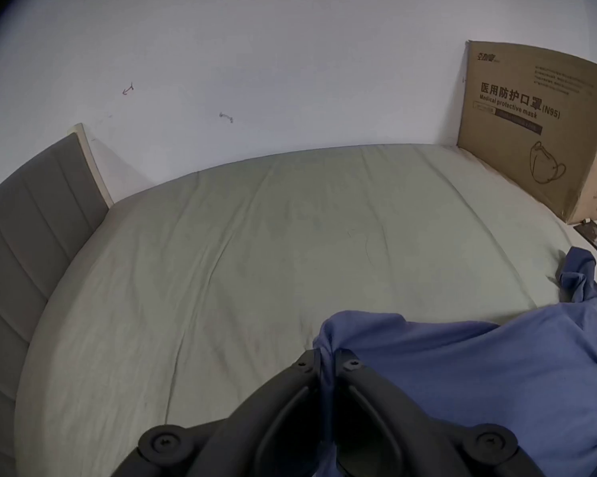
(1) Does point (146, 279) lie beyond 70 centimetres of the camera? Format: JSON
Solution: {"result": false}
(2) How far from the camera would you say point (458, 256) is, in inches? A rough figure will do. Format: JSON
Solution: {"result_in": 12}
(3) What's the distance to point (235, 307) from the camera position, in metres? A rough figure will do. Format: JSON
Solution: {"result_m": 0.29}
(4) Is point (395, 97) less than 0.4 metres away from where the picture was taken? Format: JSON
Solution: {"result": false}
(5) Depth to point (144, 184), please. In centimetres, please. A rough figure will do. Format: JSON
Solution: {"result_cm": 78}
